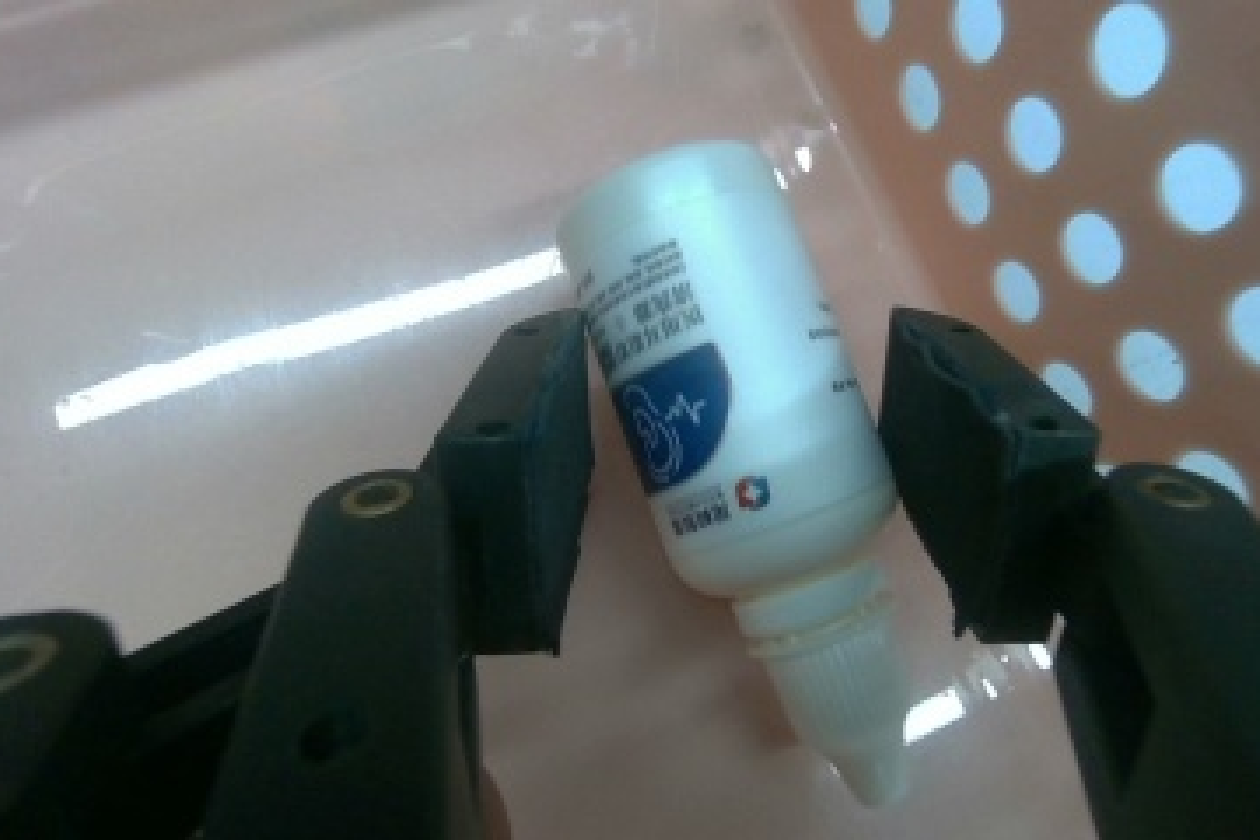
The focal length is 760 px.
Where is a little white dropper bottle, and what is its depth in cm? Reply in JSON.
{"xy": [726, 439], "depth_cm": 8.6}
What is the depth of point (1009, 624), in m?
0.077
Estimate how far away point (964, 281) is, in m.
0.112
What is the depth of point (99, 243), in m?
0.109
